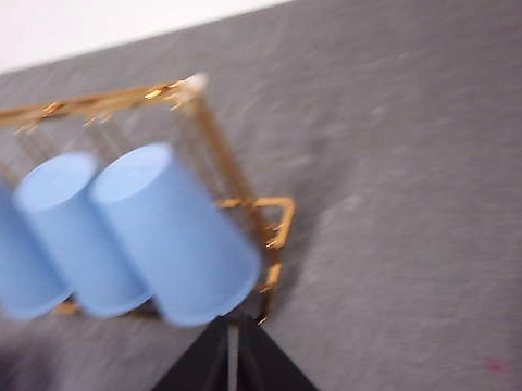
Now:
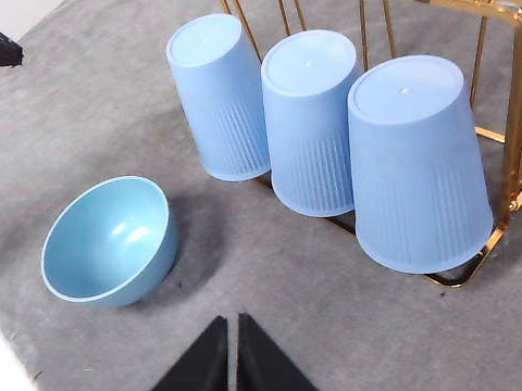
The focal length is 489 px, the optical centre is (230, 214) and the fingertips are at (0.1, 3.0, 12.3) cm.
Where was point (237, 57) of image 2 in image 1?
out of view
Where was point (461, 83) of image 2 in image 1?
[170, 153]
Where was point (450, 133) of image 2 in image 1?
[177, 189]
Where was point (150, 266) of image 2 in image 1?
out of view
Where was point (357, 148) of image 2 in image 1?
[119, 228]
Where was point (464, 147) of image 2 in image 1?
[194, 197]
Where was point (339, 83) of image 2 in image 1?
[86, 184]
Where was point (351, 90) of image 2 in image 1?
[95, 186]
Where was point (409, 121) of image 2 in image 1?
[141, 189]
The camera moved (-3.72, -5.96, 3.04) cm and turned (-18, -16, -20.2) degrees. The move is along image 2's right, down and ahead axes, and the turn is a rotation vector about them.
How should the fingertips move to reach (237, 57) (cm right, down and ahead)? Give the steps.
Same point in image 1: out of view, so can't triangulate
Depth: about 33.3 cm
Right of the camera = (x - centre x) * depth / focal length = (237 - 230) * 33.3 / 489 = 0.5 cm
Down from the camera = (y - centre y) * depth / focal length = (57 - 214) * 33.3 / 489 = -10.7 cm
Offset = (right, down, depth) - fingertips = (0.5, -10.7, 33.3) - (0.1, 3.0, 12.3) = (0.4, -13.7, 21.0) cm
Between the fingers? no
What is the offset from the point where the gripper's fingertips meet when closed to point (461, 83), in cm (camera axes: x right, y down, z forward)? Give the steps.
Same point in image 1: (170, 153)
Lens distortion: small
With the camera's turn undone = (170, 153) rotated by (18, 16, 20.2) degrees = (364, -9)
Disparity in x = 364 - 461 = -97 px
Pixels from centre = 364 - 230 = 134 px
Depth = (focal length * move right - pixels from centre * move ahead) / disparity = (489 * (-3.72) - 134 * 3.04) / (-97) = (-1819.08 - 407.36) / (-97) = -2226.44 / (-97) = 23.0 cm
Right of the camera = (x - centre x) * depth / focal length = (461 - 230) * 23.0 / 489 = 10.9 cm
Down from the camera = (y - centre y) * depth / focal length = (83 - 214) * 23.0 / 489 = -6.2 cm
Offset = (right, down, depth) - fingertips = (10.9, -6.2, 23.0) - (0.1, 3.0, 12.3) = (10.8, -9.2, 10.7) cm
Between the fingers? no
